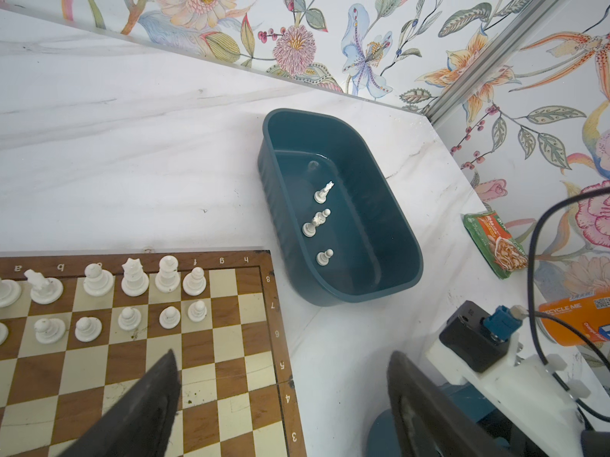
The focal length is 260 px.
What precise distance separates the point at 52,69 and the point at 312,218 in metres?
0.36

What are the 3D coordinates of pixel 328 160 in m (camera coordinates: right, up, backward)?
(0.036, 0.103, -0.419)

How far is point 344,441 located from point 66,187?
348mm

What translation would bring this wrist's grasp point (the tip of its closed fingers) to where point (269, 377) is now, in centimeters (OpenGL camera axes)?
(-2.3, -7.4, -13.2)

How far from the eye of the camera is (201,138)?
1.096 feet

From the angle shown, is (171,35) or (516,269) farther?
(516,269)

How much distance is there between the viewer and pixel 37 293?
16.9 cm

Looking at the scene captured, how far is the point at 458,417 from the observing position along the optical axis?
6.9cm

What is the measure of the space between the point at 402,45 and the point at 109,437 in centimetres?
72.6

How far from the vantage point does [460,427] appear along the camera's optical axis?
0.217 ft

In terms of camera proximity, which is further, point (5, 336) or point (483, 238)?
point (483, 238)

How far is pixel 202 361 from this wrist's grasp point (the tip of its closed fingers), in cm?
14.7

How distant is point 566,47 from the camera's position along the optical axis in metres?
0.55

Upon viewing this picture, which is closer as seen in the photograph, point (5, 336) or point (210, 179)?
point (5, 336)

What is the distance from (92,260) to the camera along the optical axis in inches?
7.96

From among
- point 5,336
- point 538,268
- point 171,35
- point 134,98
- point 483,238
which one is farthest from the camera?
point 538,268

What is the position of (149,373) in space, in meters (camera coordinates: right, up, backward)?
(-0.049, -0.043, -0.078)

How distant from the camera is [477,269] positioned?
480 mm

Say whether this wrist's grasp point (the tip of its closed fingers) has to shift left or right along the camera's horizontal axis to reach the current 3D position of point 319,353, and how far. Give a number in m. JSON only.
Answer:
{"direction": "right", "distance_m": 0.023}

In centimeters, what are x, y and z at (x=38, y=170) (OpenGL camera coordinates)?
(-25.7, 5.2, -22.5)

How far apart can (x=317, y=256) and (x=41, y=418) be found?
262 millimetres

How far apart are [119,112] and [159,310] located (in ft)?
0.79

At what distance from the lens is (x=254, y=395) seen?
21.5 cm

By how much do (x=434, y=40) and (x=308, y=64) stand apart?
0.30 m

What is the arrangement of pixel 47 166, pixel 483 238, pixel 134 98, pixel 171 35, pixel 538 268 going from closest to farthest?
pixel 47 166 → pixel 134 98 → pixel 171 35 → pixel 483 238 → pixel 538 268

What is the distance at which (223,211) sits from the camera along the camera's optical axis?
0.980 feet

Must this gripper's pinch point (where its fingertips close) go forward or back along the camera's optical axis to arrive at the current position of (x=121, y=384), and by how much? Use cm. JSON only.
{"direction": "forward", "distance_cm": 8.3}
